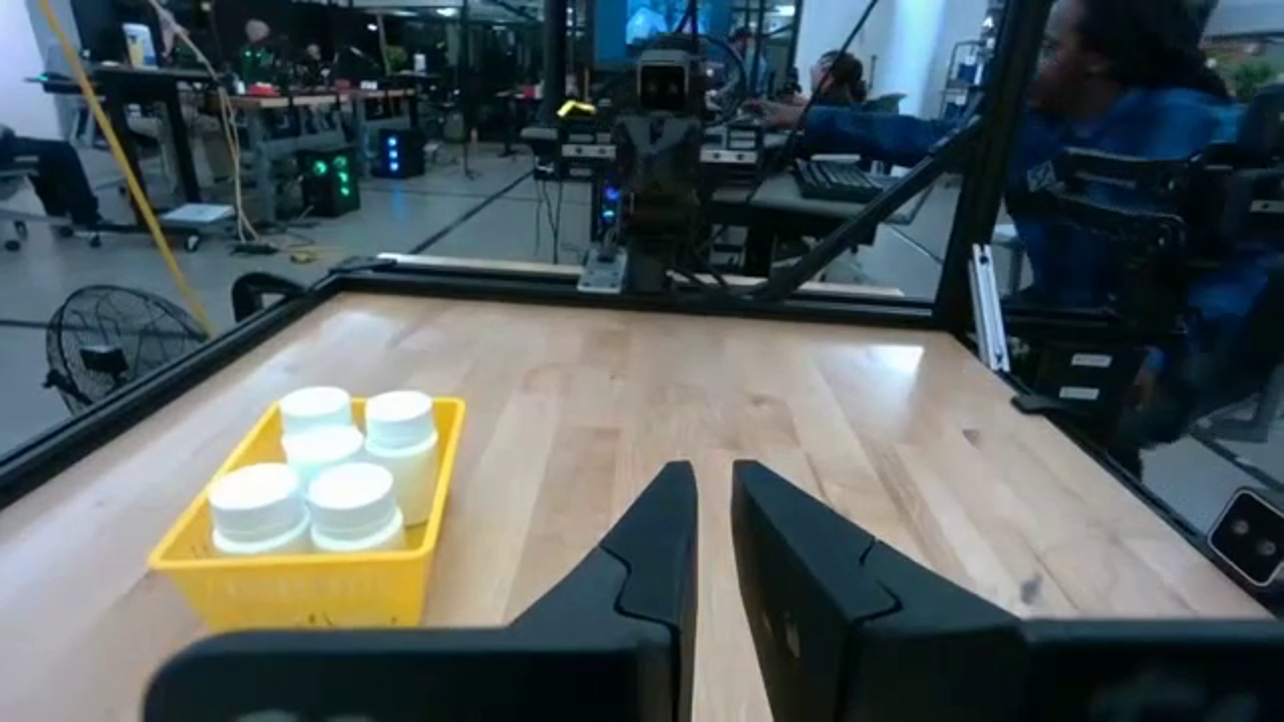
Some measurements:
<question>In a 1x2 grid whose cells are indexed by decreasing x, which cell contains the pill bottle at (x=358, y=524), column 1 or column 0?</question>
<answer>Column 1.</answer>
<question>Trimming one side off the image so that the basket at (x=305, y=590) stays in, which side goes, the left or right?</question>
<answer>Right.</answer>
